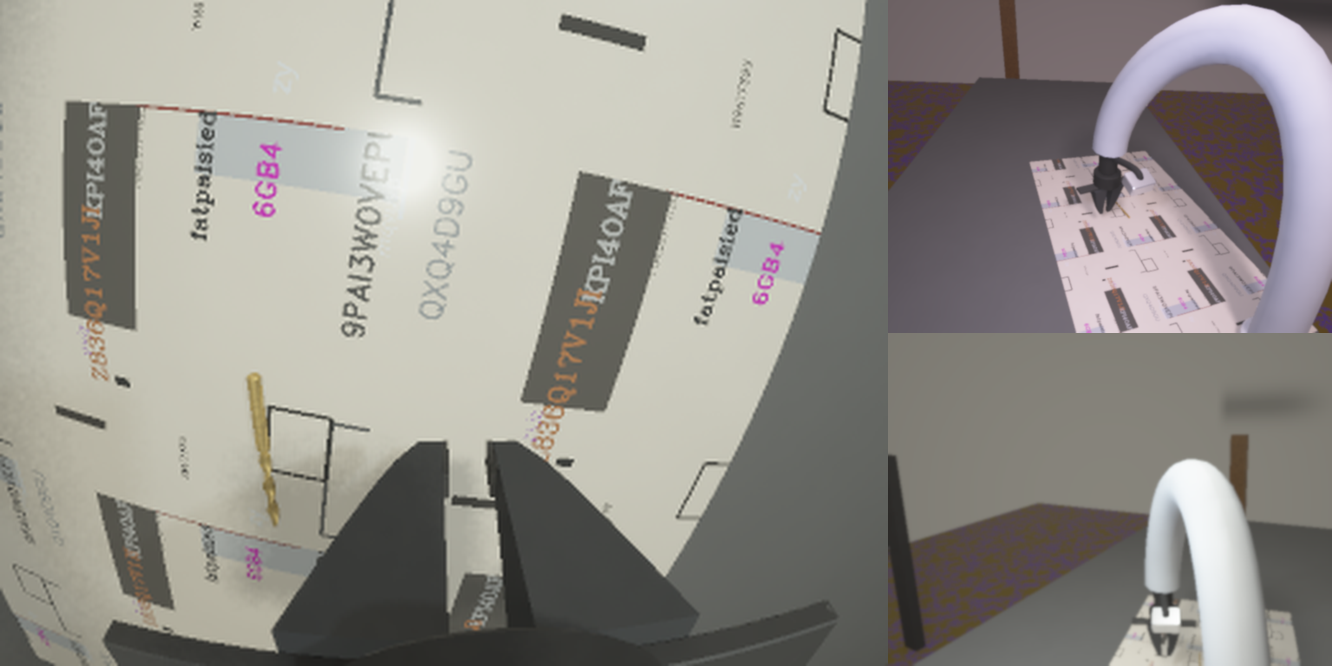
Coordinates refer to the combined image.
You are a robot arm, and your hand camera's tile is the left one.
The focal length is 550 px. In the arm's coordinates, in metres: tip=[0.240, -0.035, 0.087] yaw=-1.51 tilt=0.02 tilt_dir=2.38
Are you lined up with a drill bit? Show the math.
Drill bit: pixel (261, 442)
Spot straight below the gripper: (461, 375)
Error right in the picture ≈ -0.075 m
Error up in the picture ≈ -0.029 m
Picture right, in the arm's axes = (cos(yaw), sin(yaw)) = (cos(-1.51), sin(-1.51)) = (0.061, -0.998)
Picture up, in the arm's axes = (-sin(yaw), cos(yaw)) = (0.998, 0.061)
Move = error right * picture right + error up * picture up = -0.075 * (0.061, -0.998) + (-0.029) * (0.998, 0.061) = (-0.034, 0.073) m
Goal = tip + move = (0.240, -0.035) + (-0.034, 0.073) = (0.206, 0.038) m
Length of the move = sqrt((-0.034)^2 + 0.073^2) = 0.081 m
Lined up (within 0.02 m)? 0.081 >= 0.02, so no
